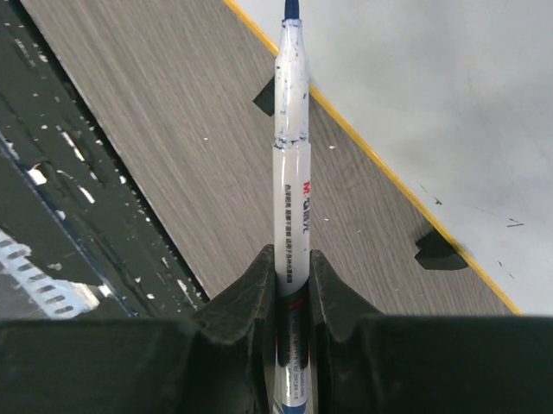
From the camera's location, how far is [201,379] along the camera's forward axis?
0.04 metres

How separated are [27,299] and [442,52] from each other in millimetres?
336

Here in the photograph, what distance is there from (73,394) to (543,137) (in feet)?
0.48

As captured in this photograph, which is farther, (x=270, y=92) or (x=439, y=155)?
(x=270, y=92)

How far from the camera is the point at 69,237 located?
0.897 feet

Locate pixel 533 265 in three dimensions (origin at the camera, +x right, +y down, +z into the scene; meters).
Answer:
(0.130, 0.029, 0.179)

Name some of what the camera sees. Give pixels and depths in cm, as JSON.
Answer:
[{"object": "marker", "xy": [293, 172], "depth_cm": 9.6}]

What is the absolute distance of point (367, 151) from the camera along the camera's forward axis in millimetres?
200

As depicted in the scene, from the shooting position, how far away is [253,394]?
66mm

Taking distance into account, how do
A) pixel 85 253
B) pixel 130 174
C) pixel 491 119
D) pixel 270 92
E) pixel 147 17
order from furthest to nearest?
pixel 85 253
pixel 130 174
pixel 147 17
pixel 270 92
pixel 491 119

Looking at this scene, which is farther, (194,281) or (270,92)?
(194,281)

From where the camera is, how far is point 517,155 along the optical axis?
13.6 cm

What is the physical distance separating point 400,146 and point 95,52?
7.07 inches

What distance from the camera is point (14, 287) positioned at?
0.30 m

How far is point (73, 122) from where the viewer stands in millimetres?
241

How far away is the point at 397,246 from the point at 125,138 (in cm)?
19.1

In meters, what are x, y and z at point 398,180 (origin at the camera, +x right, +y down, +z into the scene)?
(0.068, -0.015, 0.202)

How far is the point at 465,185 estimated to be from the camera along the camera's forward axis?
0.552 feet
